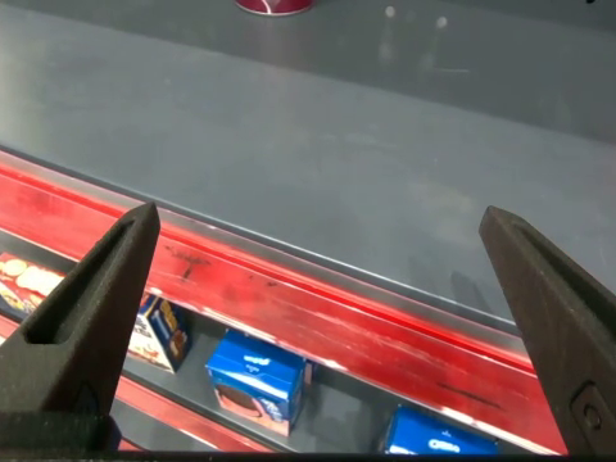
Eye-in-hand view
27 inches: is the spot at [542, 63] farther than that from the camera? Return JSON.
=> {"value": false}
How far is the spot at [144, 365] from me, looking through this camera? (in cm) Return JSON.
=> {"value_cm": 57.1}
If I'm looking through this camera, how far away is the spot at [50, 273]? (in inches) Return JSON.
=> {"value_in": 21.7}
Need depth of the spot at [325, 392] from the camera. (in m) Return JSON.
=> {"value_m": 0.550}
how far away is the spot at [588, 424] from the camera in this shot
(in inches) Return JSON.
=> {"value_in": 3.2}
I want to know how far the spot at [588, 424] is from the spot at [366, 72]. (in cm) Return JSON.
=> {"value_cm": 24.4}
